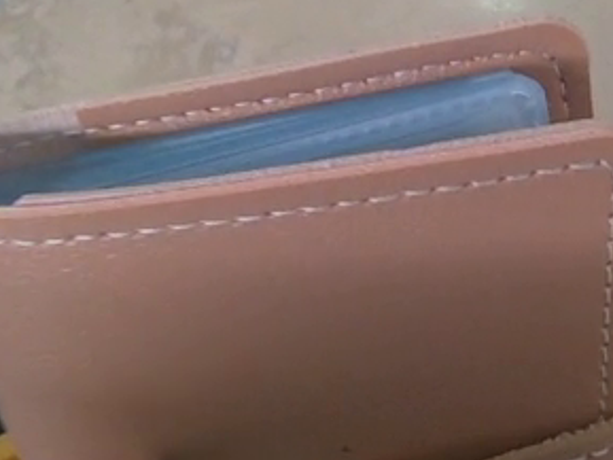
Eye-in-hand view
Depth of pixel (18, 285) from the viewer in centimeters? Round it. Say it as you would aloud.
Answer: Eight centimetres.
Depth to pixel (541, 346), please. (Unit: centimeters) Round it. Say it as you would aloud.
Answer: Eight centimetres.
What's the range from the camera to pixel (1, 124) in centimeters? Round it. Say it as you would aloud.
Answer: Nine centimetres.
What is the depth value of pixel (153, 314) in centimeters? Round it. Say it as you would aloud.
Answer: Eight centimetres.
How far does the camera sit from pixel (310, 157) in centimeters? Round it. Say it as you would aloud.
Answer: Nine centimetres.
So how far away from us is pixel (524, 64) in this picture in centimeters? Round it. Say it as you would aloud.
Answer: Nine centimetres.
What's the distance from my viewpoint to pixel (270, 107) in centimeters? Round it. Say it as you would aloud.
Answer: Nine centimetres.
